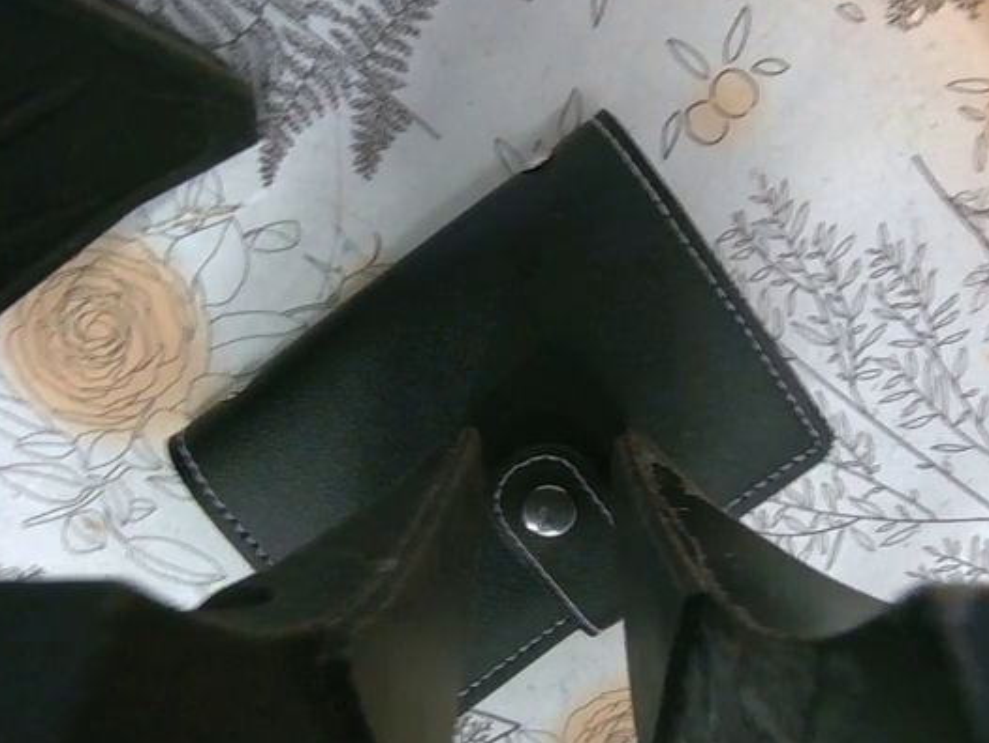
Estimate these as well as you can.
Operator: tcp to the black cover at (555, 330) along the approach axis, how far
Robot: about 2.2 centimetres
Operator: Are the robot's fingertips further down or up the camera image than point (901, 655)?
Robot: up
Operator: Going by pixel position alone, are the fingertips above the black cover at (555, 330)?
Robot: no
